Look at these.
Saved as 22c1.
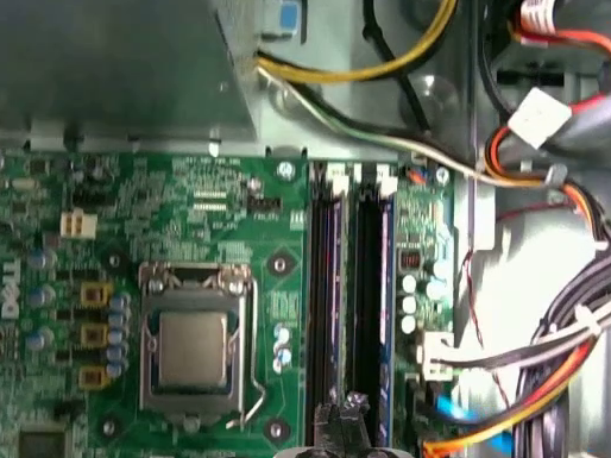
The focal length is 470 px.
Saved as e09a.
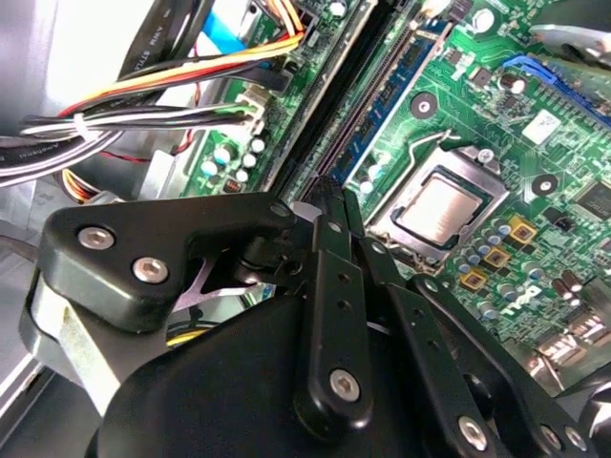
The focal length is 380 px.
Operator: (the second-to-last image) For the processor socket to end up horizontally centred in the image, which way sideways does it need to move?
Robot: right
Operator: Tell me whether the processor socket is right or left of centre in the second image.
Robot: right
